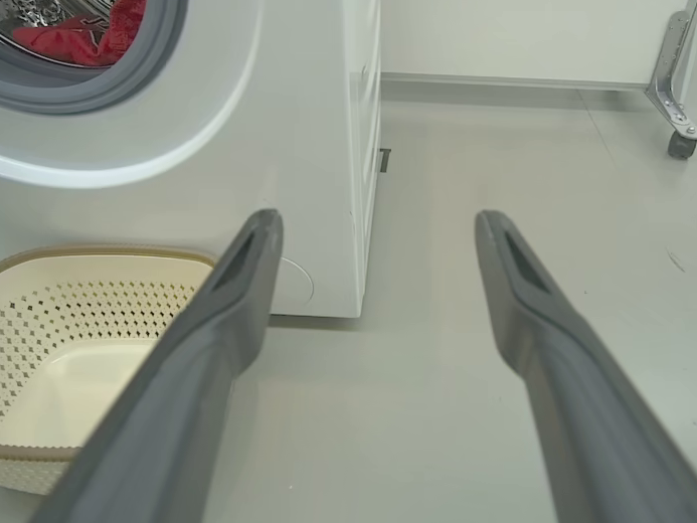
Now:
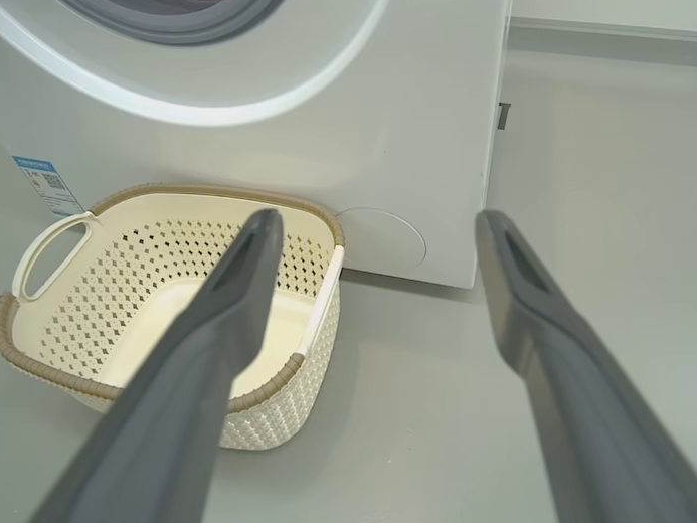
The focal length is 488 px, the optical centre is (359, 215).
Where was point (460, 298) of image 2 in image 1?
[351, 328]
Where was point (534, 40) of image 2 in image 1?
[410, 92]
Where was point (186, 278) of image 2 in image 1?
[80, 341]
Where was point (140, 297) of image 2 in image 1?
[31, 365]
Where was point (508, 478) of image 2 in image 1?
[403, 485]
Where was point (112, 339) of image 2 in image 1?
[2, 410]
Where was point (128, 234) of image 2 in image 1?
[15, 302]
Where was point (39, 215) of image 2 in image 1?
out of view
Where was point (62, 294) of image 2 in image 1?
out of view
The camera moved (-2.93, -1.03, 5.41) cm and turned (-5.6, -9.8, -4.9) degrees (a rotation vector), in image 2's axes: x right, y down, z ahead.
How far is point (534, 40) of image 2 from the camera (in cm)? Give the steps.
Match in image 1: (410, 92)
Lens distortion: small
With the camera's turn undone = (410, 92) rotated by (5.6, 9.8, 4.9) degrees = (513, 43)
Parallax in x = 513 - 534 = -21 px
Pixels from centre = 513 - 359 = 154 px
Depth = (focal length * move right - pixels from centre * move ahead) / parallax = (488 * (-2.93) - 154 * 5.41) / (-21) = (-1429.84 - 833.14) / (-21) = -2262.98 / (-21) = 107.8 cm
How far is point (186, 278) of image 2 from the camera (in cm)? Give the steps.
Match in image 1: (80, 341)
Lens distortion: small
With the camera's turn undone = (80, 341) rotated by (5.6, 9.8, 4.9) degrees = (179, 265)
Parallax in y = 265 - 278 = -13 px
Pixels from centre = 265 - 215 = 50 px
Depth = (focal length * move down - pixels from centre * move ahead) / parallax = (488 * (-1.03) - 50 * 5.41) / (-13) = (-502.64 - 270.5) / (-13) = -773.14 / (-13) = 59.5 cm
